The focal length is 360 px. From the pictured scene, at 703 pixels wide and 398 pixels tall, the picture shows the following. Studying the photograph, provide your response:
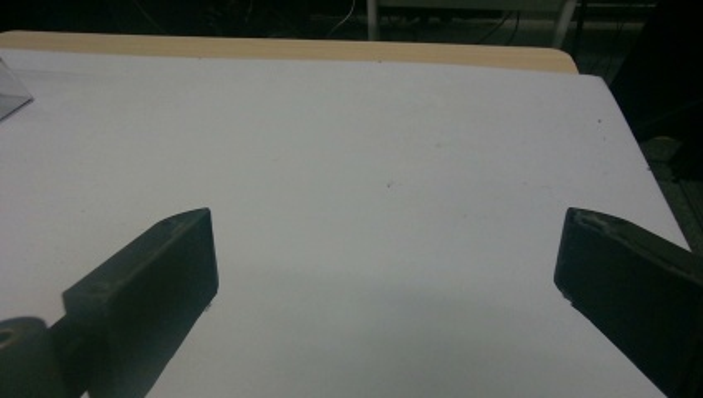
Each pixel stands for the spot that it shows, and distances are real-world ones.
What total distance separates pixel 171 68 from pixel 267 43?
124 mm

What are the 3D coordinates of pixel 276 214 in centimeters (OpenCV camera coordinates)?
(-4.8, 1.0, 23.0)

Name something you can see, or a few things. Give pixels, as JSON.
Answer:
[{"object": "clear box", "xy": [14, 95]}]

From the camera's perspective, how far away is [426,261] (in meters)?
0.199

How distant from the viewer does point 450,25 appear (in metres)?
1.804

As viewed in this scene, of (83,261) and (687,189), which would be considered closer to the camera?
(83,261)

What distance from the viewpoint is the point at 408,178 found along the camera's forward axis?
24.3cm

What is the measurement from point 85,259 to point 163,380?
0.332 ft

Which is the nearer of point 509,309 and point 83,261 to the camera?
point 509,309

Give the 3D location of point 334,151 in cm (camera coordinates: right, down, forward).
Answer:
(-1.2, -3.4, 26.7)

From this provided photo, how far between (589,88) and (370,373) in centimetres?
29.1

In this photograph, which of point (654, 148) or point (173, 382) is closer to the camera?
point (173, 382)

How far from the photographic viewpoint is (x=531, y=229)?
0.208 metres

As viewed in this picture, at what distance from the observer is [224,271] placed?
0.667 feet

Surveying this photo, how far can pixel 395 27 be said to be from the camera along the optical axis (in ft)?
6.015

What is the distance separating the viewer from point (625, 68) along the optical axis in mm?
971

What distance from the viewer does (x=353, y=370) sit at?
162mm

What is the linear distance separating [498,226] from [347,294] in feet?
0.318
